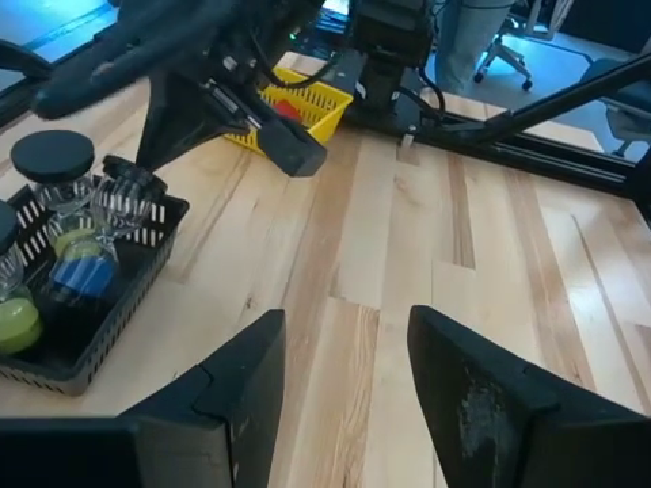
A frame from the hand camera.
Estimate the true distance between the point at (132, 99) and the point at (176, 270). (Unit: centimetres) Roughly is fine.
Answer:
28 centimetres
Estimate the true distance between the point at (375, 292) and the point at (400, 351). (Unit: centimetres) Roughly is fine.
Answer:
6 centimetres
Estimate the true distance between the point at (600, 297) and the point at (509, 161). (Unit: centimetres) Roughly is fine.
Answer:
22 centimetres
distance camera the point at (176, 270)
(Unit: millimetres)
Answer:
347 millimetres
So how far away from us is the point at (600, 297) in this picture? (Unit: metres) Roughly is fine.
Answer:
0.43 metres
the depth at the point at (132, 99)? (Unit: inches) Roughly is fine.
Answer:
20 inches
